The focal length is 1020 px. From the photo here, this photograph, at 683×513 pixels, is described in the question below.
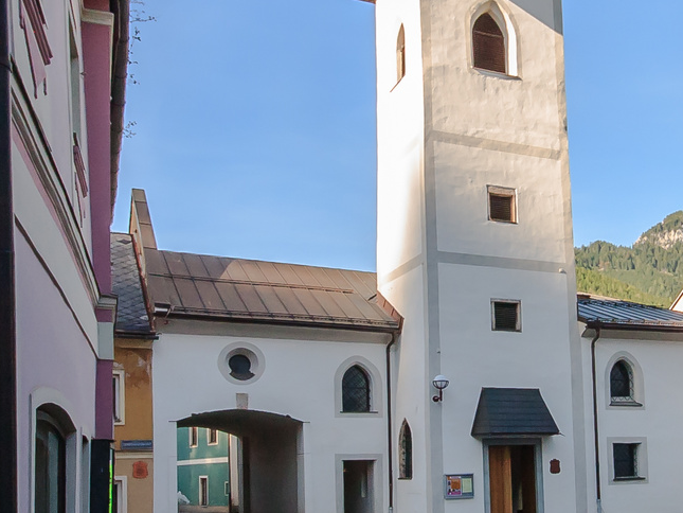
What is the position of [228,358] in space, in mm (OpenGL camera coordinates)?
(-2632, -2403, -24741)

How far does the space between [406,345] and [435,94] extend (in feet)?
20.7

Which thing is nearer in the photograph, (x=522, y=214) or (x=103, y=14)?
(x=103, y=14)

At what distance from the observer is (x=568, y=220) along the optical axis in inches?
1042

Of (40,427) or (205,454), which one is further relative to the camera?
(205,454)

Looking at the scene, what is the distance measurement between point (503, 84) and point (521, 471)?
32.5ft

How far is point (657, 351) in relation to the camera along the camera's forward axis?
27096 millimetres

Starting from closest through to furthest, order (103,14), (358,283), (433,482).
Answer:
(103,14) < (433,482) < (358,283)

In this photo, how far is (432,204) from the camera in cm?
2479

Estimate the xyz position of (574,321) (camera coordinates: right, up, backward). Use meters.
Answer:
(6.02, -1.68, -25.87)

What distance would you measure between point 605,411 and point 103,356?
16.6 meters

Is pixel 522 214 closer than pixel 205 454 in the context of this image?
Yes

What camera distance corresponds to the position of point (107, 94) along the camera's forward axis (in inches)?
520

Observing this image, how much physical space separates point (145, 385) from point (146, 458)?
164 centimetres

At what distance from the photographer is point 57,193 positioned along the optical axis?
7752 mm

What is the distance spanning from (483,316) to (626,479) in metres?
5.91

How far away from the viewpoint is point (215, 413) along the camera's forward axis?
25205 mm

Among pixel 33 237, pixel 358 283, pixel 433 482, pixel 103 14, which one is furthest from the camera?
pixel 358 283

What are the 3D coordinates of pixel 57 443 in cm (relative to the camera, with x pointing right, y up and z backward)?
(-219, -145, -832)

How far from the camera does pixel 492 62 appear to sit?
26.6 meters

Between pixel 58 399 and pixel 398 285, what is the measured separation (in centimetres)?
1969

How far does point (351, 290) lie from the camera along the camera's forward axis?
27853mm

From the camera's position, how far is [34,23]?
6771mm
